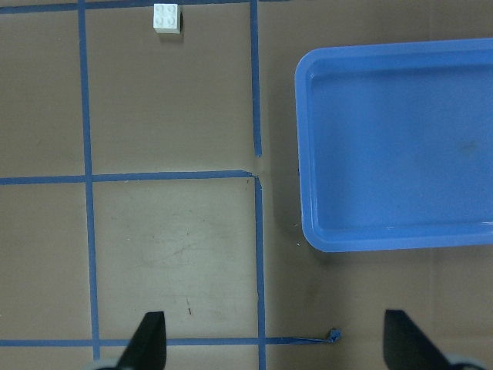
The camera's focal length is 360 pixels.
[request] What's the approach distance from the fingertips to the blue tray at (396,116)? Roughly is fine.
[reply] 35 cm.
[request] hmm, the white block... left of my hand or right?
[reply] Left.
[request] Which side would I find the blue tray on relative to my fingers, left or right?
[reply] Right.
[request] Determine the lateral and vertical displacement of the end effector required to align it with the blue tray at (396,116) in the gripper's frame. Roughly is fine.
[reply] Right by 19 cm, up by 12 cm.
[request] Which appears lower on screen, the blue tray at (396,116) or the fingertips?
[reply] The fingertips.
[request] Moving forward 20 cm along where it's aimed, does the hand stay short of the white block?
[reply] Yes.
